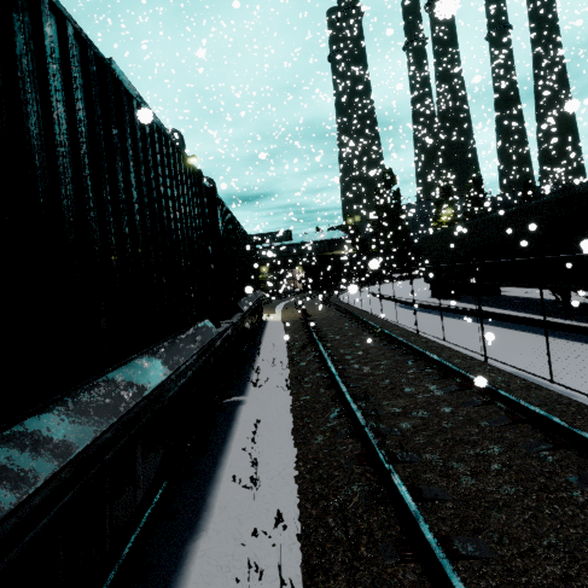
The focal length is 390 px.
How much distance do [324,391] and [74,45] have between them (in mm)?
6241

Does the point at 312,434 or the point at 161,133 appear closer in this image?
the point at 161,133

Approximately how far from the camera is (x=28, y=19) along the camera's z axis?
6.47 feet

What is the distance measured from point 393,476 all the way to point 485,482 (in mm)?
960

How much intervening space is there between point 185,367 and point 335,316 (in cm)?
1547

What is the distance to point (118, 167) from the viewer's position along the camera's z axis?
9.75ft

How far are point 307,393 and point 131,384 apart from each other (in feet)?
16.9

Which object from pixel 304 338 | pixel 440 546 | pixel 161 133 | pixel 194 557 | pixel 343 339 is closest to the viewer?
pixel 440 546

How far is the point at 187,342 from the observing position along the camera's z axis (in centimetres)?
412

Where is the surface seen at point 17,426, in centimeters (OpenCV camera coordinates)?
(-116, 56, 155)

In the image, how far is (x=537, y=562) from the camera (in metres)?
2.97

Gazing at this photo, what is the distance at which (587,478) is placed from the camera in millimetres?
3903

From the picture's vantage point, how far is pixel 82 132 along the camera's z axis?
2421 mm

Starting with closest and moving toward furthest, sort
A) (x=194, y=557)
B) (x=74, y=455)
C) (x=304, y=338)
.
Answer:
(x=74, y=455)
(x=194, y=557)
(x=304, y=338)

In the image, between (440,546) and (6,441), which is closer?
(6,441)

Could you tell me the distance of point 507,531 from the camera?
3.30 metres

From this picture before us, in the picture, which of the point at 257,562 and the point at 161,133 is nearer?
the point at 257,562

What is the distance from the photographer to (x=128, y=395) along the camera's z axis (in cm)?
243

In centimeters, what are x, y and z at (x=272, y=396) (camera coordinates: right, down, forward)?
(-43, 191, 733)

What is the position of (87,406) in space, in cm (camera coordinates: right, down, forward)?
(-112, 60, 202)

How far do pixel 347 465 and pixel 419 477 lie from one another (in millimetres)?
759

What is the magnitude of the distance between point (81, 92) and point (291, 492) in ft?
13.5

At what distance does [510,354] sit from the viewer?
34.7ft
